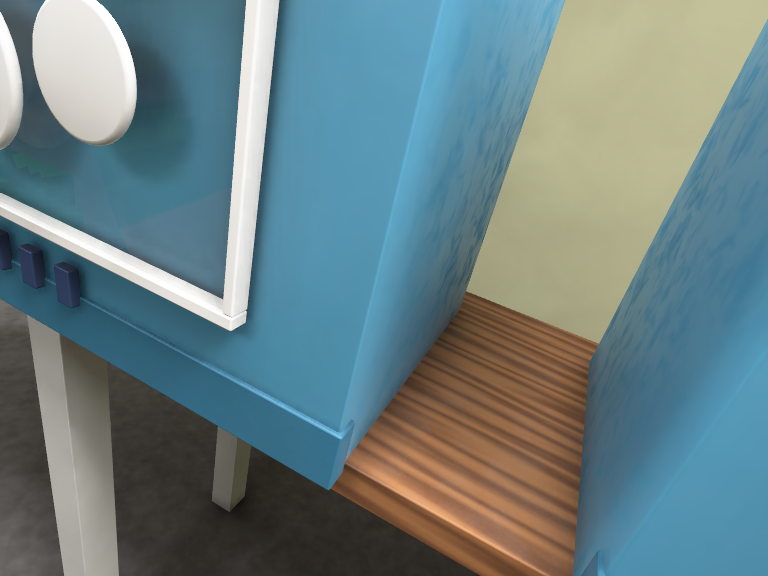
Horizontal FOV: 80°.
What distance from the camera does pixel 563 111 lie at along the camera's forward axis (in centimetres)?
152.5

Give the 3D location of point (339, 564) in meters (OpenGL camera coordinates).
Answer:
(-0.110, -0.685, -1.141)

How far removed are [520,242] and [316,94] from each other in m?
1.553

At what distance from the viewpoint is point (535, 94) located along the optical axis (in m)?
1.543

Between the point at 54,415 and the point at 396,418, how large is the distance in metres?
0.490

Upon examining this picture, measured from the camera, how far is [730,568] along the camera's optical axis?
261mm

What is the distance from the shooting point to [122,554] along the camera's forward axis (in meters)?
1.051

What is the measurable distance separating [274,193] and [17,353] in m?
1.686

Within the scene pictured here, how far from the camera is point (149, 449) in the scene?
1.311 m

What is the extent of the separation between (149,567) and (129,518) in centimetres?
14.4

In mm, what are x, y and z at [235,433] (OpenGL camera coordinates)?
(-130, -128, -404)

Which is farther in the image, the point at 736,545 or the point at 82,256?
the point at 82,256

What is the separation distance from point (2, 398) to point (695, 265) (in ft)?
5.643

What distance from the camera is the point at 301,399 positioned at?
36.1 centimetres

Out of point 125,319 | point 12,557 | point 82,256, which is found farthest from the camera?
point 12,557

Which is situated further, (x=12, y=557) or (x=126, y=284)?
(x=12, y=557)

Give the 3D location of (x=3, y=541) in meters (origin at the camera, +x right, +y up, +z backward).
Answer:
(-0.842, -0.561, -1.020)

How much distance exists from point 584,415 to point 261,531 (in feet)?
3.124

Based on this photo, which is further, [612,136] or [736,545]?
[612,136]

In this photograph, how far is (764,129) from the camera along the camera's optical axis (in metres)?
0.345

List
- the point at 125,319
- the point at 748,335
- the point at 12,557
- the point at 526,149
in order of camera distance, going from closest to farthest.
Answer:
the point at 748,335 < the point at 125,319 < the point at 12,557 < the point at 526,149

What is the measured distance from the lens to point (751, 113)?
393 millimetres

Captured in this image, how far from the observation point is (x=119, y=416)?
4.556ft
